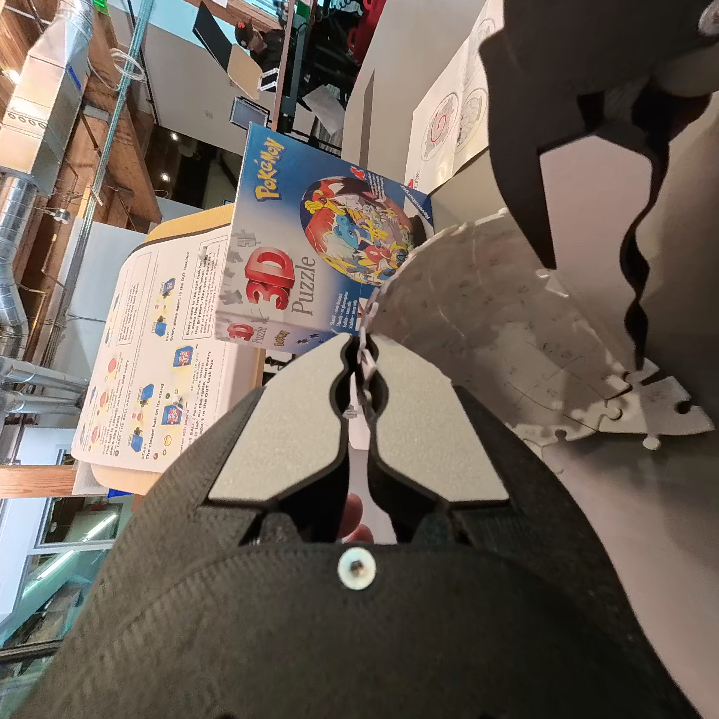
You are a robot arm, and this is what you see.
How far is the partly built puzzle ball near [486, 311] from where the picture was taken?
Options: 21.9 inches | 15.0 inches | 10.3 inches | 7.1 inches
7.1 inches
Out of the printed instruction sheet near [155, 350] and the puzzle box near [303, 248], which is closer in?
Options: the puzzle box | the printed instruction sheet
the puzzle box
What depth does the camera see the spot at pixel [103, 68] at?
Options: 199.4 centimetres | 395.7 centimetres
395.7 centimetres
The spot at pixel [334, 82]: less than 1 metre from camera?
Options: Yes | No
No
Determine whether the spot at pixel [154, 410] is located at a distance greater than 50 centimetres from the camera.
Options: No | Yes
No
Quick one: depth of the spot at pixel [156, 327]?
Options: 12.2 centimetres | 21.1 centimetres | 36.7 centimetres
36.7 centimetres
